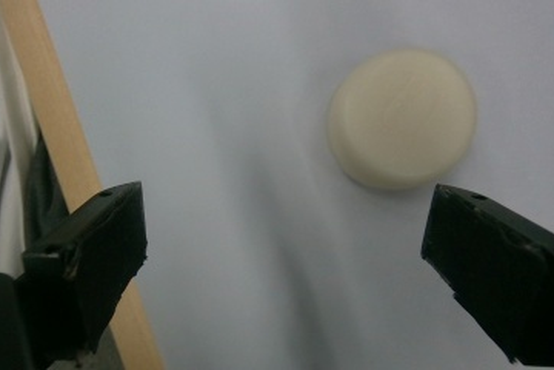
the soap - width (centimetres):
6.6
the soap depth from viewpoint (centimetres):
14.9
